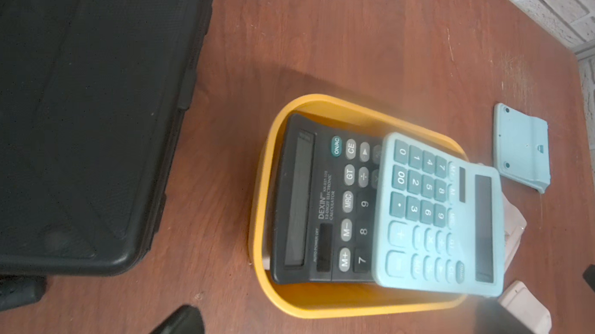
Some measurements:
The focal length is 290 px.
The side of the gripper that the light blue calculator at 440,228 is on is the right.
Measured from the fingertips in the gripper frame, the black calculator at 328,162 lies 10 millimetres left, 31 millimetres down and 147 millimetres forward.
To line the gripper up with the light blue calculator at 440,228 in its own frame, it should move 89 millimetres right and 89 millimetres down.
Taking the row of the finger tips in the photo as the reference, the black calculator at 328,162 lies above it.
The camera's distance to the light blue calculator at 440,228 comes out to 258 millimetres.
